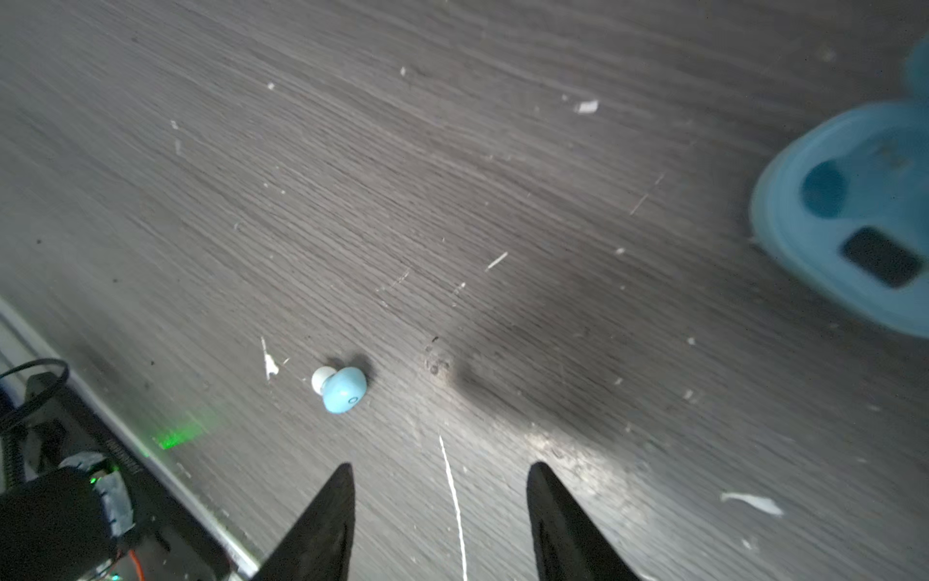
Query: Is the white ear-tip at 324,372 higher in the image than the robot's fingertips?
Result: yes
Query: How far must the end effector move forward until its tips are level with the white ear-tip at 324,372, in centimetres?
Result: 5.4
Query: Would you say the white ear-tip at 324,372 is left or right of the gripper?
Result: left
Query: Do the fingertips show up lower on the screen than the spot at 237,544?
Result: no
